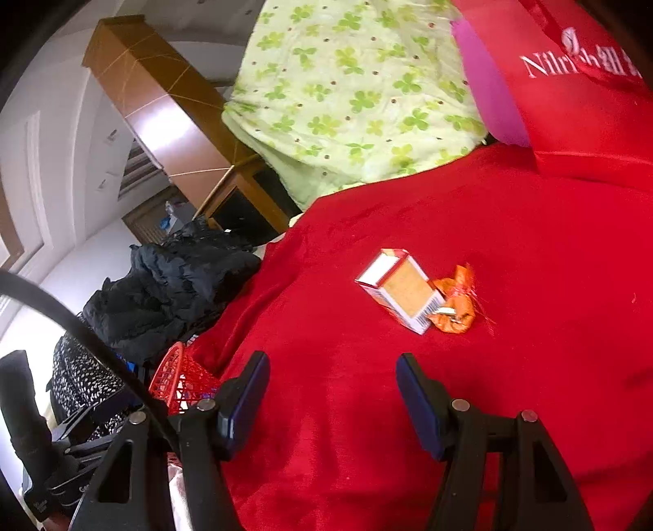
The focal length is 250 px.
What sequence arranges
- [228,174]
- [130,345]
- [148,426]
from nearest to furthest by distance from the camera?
[148,426] < [130,345] < [228,174]

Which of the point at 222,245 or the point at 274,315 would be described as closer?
the point at 274,315

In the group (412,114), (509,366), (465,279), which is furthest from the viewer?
(412,114)

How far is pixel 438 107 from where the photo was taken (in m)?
0.655

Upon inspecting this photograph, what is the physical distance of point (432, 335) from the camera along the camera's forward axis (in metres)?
0.238

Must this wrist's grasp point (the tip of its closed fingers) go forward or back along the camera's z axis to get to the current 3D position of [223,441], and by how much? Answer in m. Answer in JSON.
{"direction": "back", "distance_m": 0.062}

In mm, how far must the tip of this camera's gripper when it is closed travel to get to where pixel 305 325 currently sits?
321

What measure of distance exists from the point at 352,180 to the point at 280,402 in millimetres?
801

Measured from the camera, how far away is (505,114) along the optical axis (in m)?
0.330

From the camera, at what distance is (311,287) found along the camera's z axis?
21.66 inches

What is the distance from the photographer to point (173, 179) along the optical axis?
1.067 m

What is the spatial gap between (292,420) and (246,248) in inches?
33.78

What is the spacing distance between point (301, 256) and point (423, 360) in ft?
1.763

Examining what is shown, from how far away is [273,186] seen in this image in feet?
3.617

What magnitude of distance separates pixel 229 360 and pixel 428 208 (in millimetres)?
569

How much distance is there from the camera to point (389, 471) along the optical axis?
0.537ft

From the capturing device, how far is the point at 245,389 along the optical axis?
8.9 centimetres

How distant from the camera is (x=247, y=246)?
1018 millimetres

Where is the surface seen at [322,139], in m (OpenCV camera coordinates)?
(-0.032, -0.595, 0.884)

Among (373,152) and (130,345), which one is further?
(373,152)

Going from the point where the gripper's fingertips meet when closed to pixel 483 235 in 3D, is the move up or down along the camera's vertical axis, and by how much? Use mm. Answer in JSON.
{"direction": "up", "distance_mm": 108}

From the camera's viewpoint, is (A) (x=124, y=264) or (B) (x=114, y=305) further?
(A) (x=124, y=264)

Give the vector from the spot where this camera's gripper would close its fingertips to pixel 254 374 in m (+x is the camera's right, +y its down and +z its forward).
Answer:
(-0.033, 0.000, -0.031)

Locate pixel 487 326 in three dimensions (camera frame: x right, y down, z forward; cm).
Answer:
(14.4, 3.5, 19.7)

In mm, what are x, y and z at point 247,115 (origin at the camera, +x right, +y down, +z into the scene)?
(-390, -809, 930)

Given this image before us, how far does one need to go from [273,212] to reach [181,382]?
3.018 feet

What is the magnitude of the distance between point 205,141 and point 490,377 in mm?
1238
